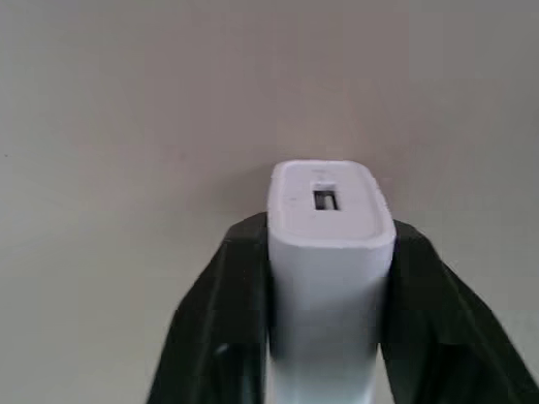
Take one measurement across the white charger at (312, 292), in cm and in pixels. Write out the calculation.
Actual size ≈ 2.1 cm
Endpoints: (274, 292), (383, 292)
Size in pixels = 383 − 274 = 109 px
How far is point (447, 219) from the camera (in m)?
0.107
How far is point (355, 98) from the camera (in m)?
0.097
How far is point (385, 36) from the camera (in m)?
0.091
